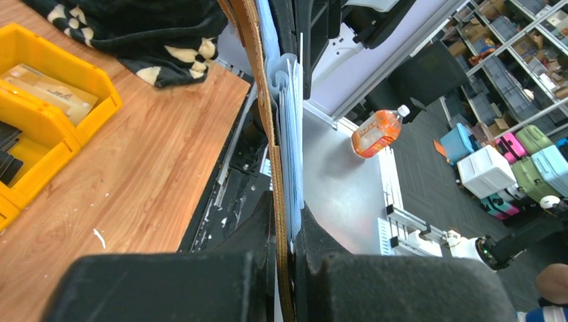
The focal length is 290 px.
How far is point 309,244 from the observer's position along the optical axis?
3.30 inches

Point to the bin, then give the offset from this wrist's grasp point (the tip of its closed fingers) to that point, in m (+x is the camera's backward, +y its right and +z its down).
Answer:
(50,137), offset (-0.275, -0.354, -0.057)

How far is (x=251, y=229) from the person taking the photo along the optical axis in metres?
0.095

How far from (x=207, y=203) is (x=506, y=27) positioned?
598.0 centimetres

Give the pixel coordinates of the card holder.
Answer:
(258, 80)

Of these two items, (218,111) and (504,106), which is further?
(504,106)

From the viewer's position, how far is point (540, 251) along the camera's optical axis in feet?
12.248

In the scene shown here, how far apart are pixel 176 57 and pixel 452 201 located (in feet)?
11.018

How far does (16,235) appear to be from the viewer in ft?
1.219

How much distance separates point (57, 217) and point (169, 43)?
41.1 centimetres

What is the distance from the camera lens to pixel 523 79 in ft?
13.665

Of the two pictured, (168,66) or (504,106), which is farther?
(504,106)

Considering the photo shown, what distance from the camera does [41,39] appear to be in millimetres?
454

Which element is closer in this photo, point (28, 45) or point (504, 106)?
point (28, 45)

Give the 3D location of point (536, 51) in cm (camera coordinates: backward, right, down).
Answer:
(-415.5, 359.0, -163.5)

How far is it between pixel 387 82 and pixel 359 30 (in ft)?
7.885

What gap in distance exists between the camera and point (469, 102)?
455.2 centimetres

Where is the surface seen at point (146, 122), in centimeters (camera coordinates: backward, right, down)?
(-57.1, -28.3, -8.2)

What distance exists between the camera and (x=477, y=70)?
483.8cm
